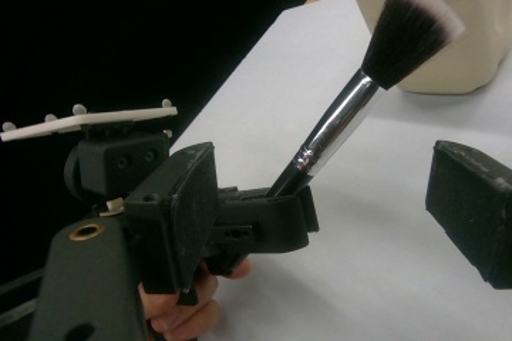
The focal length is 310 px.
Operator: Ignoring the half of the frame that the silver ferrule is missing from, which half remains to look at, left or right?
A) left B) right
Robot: B) right
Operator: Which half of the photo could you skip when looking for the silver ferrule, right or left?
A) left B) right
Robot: A) left
